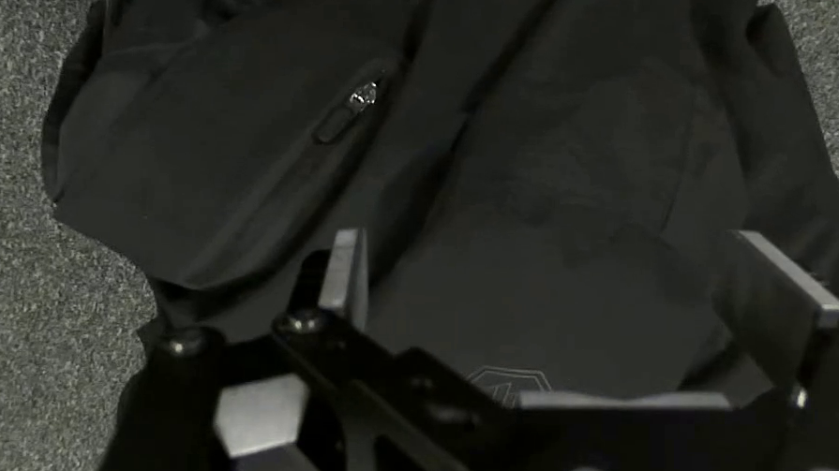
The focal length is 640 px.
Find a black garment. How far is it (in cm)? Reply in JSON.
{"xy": [585, 133], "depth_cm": 26.7}
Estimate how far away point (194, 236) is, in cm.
30.1
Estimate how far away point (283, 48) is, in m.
0.297
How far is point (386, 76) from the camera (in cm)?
29.5
